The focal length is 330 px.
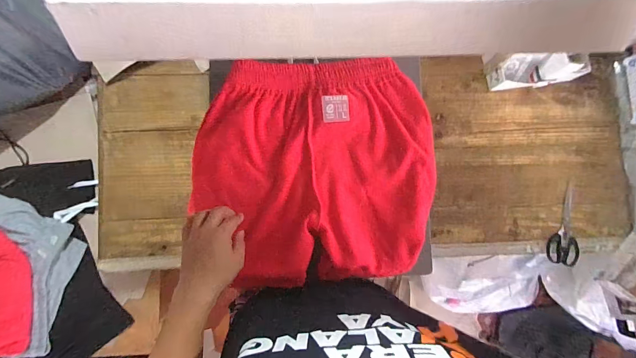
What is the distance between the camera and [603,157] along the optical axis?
2.636ft

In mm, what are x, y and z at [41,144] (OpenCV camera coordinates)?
(-655, -81, 780)

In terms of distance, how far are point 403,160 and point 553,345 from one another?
1.466 metres

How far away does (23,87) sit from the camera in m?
0.707

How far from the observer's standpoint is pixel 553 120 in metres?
0.806

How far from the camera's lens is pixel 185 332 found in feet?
1.373

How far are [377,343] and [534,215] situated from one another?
0.625m

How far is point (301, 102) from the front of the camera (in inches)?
23.15

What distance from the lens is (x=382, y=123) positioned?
1.951ft

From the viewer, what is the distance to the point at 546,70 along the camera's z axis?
74.1cm

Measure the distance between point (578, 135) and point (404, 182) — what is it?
20.65 inches

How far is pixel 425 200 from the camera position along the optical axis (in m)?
0.588

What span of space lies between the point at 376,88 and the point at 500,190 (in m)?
0.401

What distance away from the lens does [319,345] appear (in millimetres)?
335

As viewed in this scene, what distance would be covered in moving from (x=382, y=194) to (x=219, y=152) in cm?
28.9

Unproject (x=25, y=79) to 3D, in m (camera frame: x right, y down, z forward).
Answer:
(-0.618, -0.209, 0.695)

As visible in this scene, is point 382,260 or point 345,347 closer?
point 345,347

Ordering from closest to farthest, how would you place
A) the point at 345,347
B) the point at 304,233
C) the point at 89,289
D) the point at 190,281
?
1. the point at 345,347
2. the point at 190,281
3. the point at 304,233
4. the point at 89,289

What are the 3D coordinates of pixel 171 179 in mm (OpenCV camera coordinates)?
(-317, 2, 717)

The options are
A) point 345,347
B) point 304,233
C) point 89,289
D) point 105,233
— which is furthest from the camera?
point 89,289

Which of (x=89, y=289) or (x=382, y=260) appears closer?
(x=382, y=260)

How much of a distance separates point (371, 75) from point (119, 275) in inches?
26.91

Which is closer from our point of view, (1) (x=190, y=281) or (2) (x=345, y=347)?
(2) (x=345, y=347)
